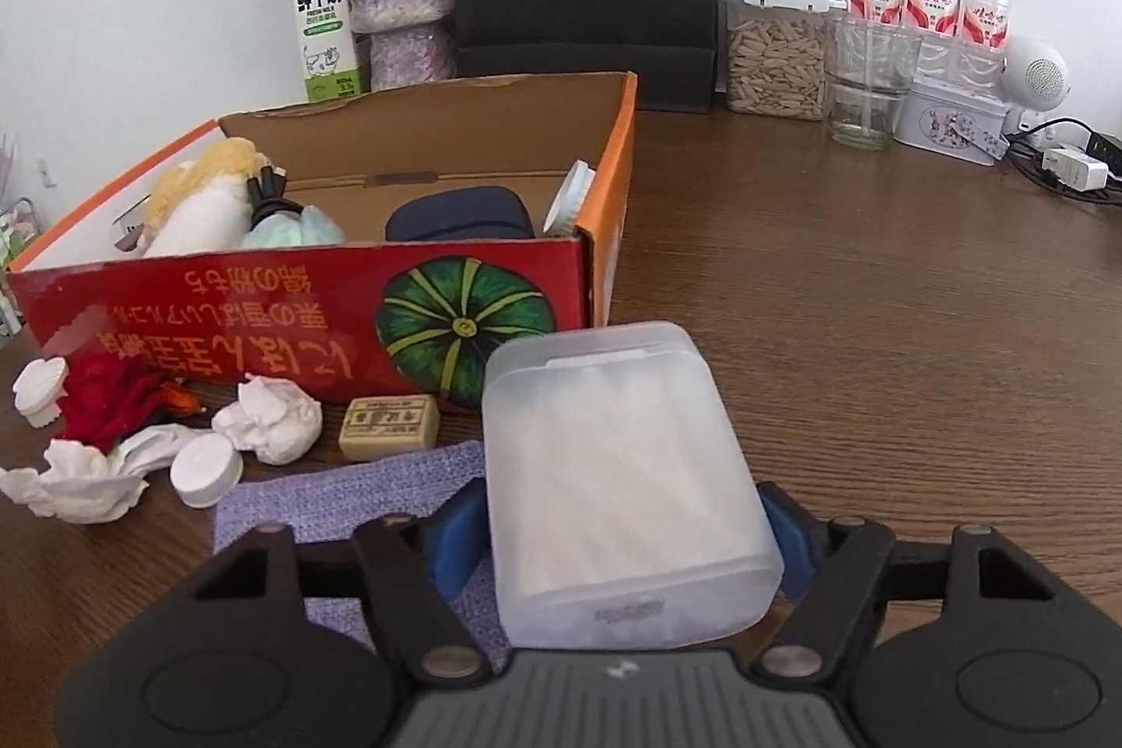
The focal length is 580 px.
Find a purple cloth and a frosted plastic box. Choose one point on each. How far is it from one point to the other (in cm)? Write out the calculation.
Purple cloth: at (326, 503), depth ≈ 15.0 cm
Frosted plastic box: at (629, 527), depth ≈ 10.5 cm
Gap across the image ≈ 8.9 cm
Depth gap = 15.0 − 10.5 = 4.5 cm
Distance = √(gap across the image² + depth gap²) = √(8.9² + 4.5²) = 10.0 cm
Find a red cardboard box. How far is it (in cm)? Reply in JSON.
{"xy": [365, 316], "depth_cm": 17.0}
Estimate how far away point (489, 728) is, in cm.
4.5
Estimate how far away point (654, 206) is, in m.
0.337
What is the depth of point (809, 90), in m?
0.482
